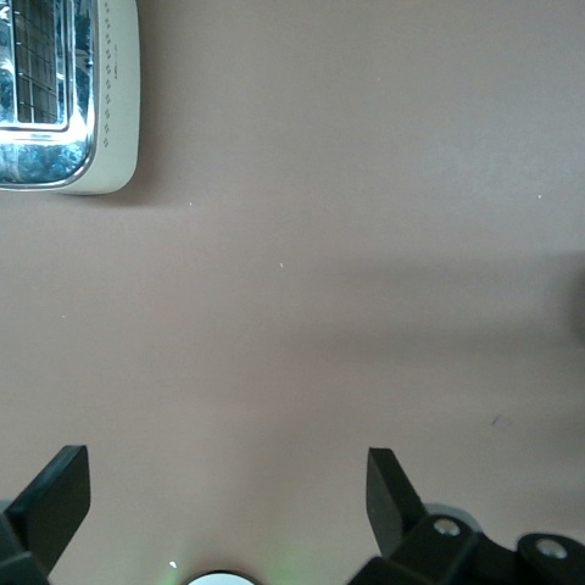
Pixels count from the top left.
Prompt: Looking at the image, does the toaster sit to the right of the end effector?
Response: No.

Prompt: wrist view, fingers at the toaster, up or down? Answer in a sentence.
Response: Pointing the TCP at the toaster means moving it in the image up.

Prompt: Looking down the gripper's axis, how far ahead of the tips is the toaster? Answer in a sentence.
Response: Only counting the approach direction, the toaster is forward of the fingertip plane by 11.1 inches.

